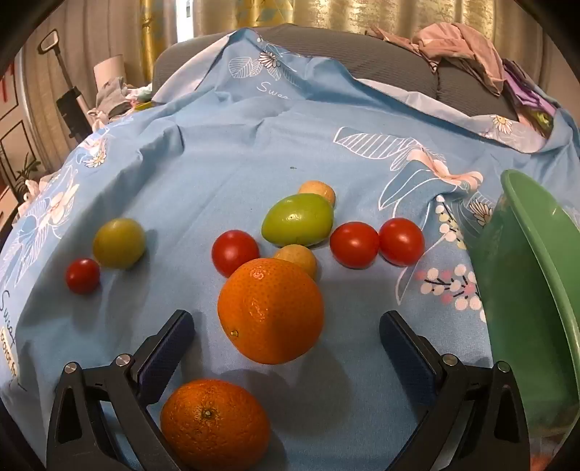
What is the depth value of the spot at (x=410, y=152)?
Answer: 190 millimetres.
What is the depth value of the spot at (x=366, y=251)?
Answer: 124 millimetres.
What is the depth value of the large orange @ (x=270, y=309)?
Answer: 78 millimetres.
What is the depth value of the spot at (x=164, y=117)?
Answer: 309 millimetres.
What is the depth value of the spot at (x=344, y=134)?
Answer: 208 millimetres.
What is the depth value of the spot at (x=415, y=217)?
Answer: 146 millimetres.
